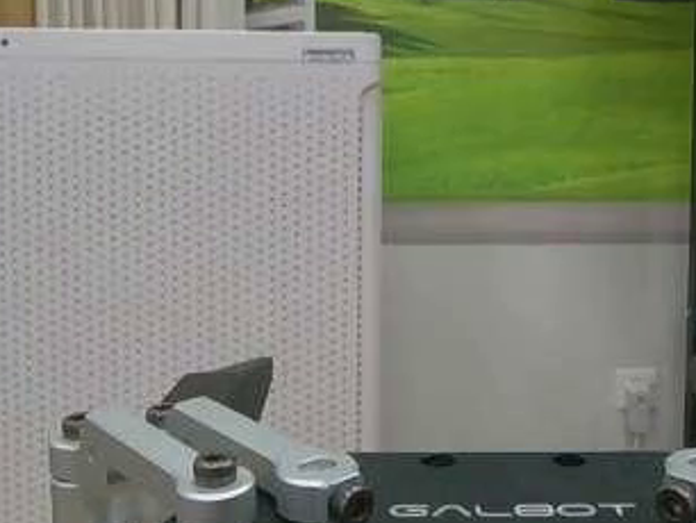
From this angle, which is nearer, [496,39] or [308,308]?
[308,308]

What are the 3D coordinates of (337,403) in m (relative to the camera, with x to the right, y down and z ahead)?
(-0.012, 0.201, 1.314)

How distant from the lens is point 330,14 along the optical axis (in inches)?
68.56

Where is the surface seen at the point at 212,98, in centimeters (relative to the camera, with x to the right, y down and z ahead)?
(-18.7, -22.7, 125.4)

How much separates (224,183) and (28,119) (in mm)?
282

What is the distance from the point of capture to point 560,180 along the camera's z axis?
1.765m

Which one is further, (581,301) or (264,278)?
(581,301)

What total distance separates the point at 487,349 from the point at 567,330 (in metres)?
0.166

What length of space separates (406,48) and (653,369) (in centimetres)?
82.5

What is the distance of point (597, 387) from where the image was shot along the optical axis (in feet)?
5.995

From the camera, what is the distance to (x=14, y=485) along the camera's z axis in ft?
4.455

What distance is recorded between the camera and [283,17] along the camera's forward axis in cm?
174.8

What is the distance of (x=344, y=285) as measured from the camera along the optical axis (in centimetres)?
128.7

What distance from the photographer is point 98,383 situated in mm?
1325

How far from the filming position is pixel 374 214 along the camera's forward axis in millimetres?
1285

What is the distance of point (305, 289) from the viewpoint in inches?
50.76

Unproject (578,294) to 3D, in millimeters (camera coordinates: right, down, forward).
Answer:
(469, 67, 1799)

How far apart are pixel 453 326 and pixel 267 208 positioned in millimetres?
675

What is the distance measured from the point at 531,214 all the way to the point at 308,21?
0.587m

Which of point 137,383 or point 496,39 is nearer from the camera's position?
point 137,383

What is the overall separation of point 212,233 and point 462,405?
0.784 m
